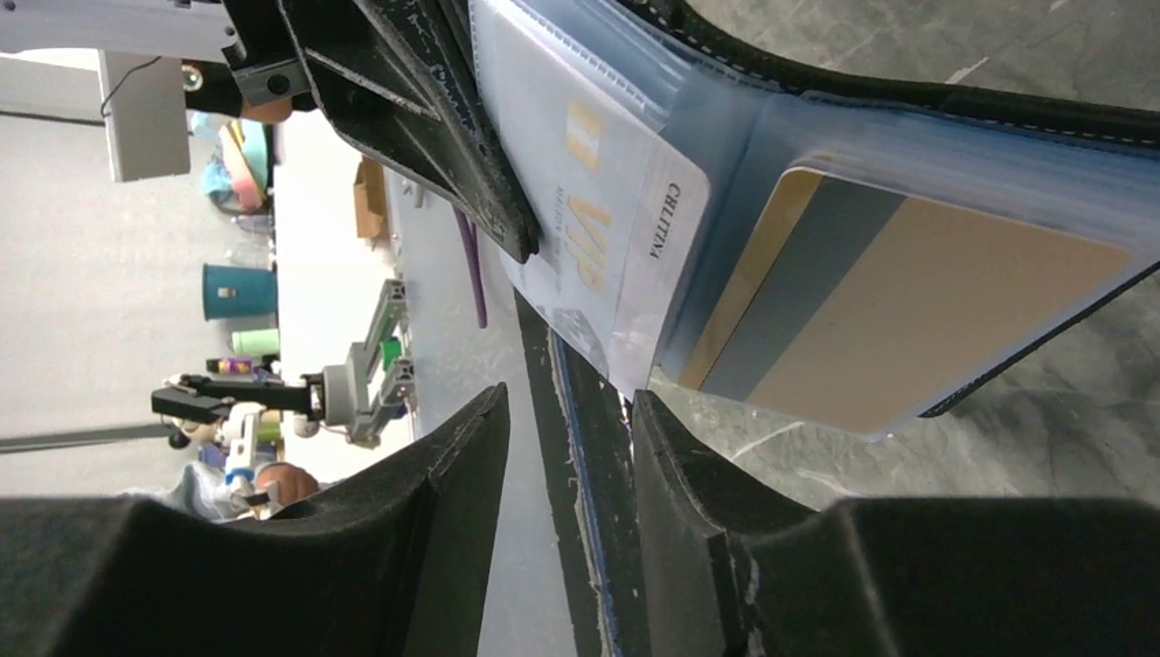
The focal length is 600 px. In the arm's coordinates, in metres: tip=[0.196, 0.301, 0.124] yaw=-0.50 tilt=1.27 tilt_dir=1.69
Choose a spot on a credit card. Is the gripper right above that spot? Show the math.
Credit card: pixel (944, 308)
Where the gripper would land: (866, 383)
Error right in the picture ≈ 0.072 m
Error up in the picture ≈ 0.020 m
Picture right, in the arm's axes = (cos(yaw), sin(yaw)) = (cos(-0.50), sin(-0.50)) = (0.878, -0.479)
Picture up, in the arm's axes = (-sin(yaw), cos(yaw)) = (0.479, 0.878)
Move = error right · picture right + error up · picture up = 0.072 · (0.878, -0.479) + 0.020 · (0.479, 0.878) = (0.073, -0.017) m
New position = tip + move = (0.196, 0.301) + (0.073, -0.017) = (0.269, 0.284) m
Distance to move = √(0.073² + (-0.017)²) = 0.075 m
Lined up (within 0.02 m)? 0.075 ≥ 0.02, so no
